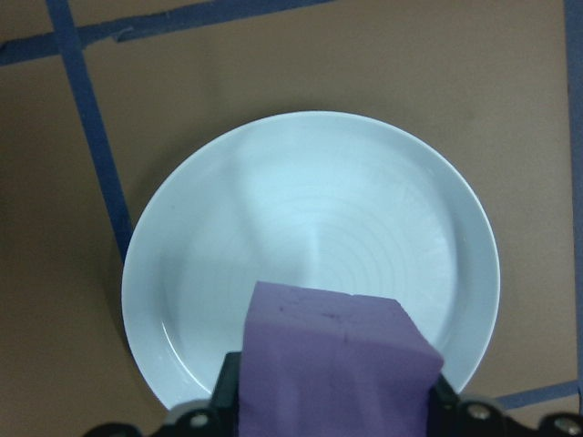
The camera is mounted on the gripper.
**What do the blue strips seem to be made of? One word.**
Tape

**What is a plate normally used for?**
It is normally used for serving or holding food.

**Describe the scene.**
A pale, round plate sits on a brown surface marked with strips of blue tape. In front of it, at the bottom of the view, a purple block-like object is between the dark jaws of a gripper.

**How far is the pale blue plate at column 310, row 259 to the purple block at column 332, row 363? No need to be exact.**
102 millimetres.

